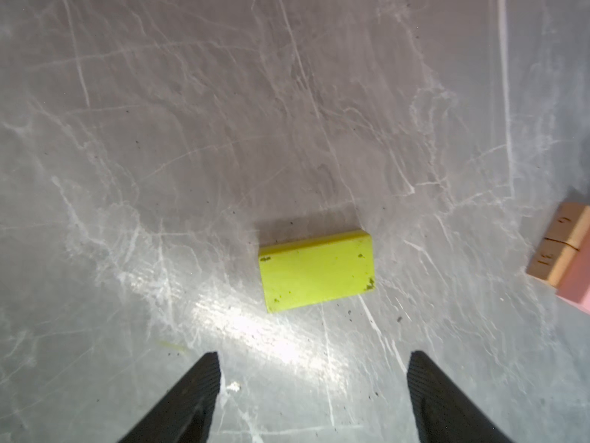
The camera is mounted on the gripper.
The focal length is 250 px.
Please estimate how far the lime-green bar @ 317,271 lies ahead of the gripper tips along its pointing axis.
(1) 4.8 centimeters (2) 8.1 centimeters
(1)
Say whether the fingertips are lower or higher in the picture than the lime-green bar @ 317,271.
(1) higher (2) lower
(2)
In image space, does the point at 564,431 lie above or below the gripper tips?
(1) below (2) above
(1)
